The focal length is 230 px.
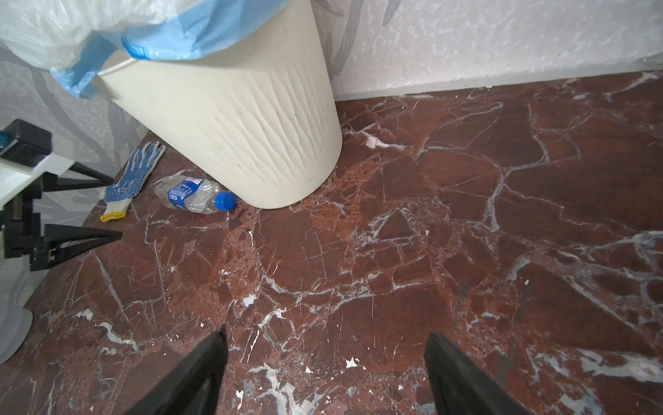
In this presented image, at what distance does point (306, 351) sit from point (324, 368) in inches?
1.07

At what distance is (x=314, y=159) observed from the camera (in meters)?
0.330

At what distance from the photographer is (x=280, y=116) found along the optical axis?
0.835 feet

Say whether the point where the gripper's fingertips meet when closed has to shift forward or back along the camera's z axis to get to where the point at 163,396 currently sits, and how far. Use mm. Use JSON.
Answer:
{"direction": "back", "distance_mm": 32}

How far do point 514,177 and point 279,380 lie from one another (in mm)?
357

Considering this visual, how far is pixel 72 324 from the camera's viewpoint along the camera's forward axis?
1.375ft

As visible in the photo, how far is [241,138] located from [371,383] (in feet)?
0.899

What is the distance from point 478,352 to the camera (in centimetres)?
22.2

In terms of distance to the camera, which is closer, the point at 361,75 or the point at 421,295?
the point at 421,295

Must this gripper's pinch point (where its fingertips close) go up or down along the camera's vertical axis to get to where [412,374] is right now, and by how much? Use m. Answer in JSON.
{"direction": "down", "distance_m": 0.102}

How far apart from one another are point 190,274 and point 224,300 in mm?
89

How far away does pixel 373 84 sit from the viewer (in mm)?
453

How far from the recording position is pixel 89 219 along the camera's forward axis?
22.25 inches

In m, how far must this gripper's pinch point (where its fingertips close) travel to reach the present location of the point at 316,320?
0.204

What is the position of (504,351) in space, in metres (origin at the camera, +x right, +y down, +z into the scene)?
(0.169, 0.124, 0.216)

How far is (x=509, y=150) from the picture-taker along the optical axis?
30.0 centimetres

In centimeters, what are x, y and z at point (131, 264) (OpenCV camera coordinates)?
(-36.1, 9.6, 44.0)

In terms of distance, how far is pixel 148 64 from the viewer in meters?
0.177

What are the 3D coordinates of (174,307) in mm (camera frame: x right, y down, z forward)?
(-229, 142, 361)

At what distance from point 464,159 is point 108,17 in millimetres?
368

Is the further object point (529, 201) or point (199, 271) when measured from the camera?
point (199, 271)

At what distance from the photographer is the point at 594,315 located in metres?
0.208

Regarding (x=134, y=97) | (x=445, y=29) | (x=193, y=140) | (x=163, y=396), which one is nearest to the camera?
(x=163, y=396)

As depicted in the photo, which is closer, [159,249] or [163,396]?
[163,396]

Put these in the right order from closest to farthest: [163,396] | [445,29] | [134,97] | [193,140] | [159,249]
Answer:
[163,396] < [134,97] < [193,140] < [445,29] < [159,249]

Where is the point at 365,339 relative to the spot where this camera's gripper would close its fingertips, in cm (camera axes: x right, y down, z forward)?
(4.8, 8.4, 16.3)

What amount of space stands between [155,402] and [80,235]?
1.109ft
